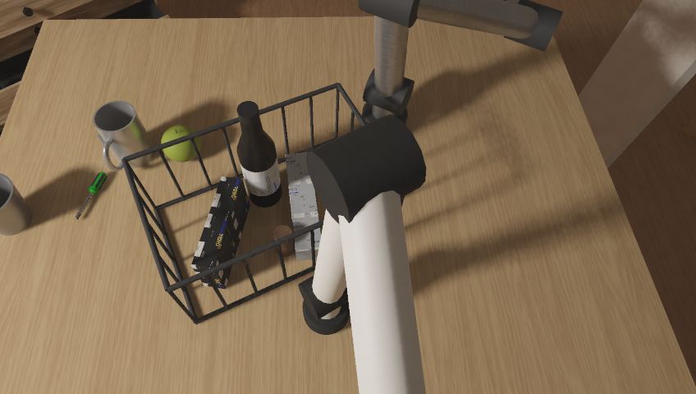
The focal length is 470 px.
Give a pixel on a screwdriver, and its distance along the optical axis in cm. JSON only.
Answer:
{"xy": [93, 191], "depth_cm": 83.3}

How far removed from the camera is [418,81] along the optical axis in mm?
1016

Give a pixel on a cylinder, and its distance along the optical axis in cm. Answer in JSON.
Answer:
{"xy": [286, 246], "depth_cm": 76.5}

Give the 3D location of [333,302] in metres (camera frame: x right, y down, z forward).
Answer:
(-0.020, 0.143, 0.644)

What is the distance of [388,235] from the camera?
0.302 meters

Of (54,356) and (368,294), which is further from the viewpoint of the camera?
(54,356)

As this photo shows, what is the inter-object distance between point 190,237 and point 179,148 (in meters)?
0.161

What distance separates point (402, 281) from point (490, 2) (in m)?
0.570

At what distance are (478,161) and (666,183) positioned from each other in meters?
1.564

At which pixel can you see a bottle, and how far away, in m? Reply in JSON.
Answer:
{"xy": [258, 158], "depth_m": 0.721}

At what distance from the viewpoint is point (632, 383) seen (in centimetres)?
72.1

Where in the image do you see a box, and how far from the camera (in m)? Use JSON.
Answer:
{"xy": [302, 204], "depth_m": 0.807}

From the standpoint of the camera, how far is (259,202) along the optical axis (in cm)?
83.1

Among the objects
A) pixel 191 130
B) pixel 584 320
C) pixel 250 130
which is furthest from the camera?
pixel 191 130

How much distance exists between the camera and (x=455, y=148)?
931mm

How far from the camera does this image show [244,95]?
38.41 inches

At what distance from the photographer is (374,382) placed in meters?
0.294

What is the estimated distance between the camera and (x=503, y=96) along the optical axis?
100.5 centimetres

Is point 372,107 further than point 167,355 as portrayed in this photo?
Yes

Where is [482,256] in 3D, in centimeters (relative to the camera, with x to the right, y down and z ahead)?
(23.1, 10.3, 81.7)

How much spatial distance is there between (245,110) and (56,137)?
480mm
